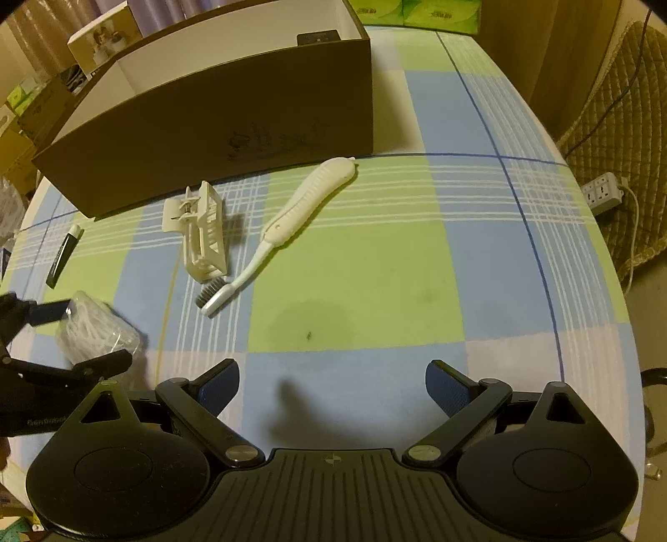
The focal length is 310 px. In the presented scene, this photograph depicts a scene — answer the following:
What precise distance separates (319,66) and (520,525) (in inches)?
9.73

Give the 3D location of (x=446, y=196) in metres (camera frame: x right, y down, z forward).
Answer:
(0.095, -0.077, 0.243)

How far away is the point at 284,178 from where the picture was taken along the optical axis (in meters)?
0.273

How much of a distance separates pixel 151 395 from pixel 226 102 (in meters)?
0.212

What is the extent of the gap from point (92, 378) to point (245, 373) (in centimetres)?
10.9

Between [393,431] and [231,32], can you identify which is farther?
[231,32]

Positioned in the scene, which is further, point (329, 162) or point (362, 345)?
point (329, 162)

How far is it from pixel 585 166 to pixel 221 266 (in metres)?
0.826

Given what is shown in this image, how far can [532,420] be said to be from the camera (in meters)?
0.061

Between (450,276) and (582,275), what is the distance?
0.125m

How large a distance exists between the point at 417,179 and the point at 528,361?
0.567ft

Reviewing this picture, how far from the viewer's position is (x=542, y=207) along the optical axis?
229mm

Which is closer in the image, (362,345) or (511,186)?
(362,345)

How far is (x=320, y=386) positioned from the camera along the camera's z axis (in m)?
0.195

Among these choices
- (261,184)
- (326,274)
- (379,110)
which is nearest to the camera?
(326,274)

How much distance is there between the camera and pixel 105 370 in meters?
0.166

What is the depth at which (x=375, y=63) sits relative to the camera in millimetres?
342

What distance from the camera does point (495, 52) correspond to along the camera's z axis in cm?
49.9

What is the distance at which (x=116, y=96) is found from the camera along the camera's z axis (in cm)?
31.1

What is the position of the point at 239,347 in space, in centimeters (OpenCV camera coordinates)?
(-6.6, 4.1, 21.1)

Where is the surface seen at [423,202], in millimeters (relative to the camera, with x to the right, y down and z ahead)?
(74, -71, 243)

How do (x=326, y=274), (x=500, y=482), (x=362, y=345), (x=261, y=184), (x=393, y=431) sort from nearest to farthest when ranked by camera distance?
(x=500, y=482), (x=393, y=431), (x=362, y=345), (x=326, y=274), (x=261, y=184)

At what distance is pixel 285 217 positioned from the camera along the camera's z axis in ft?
0.772
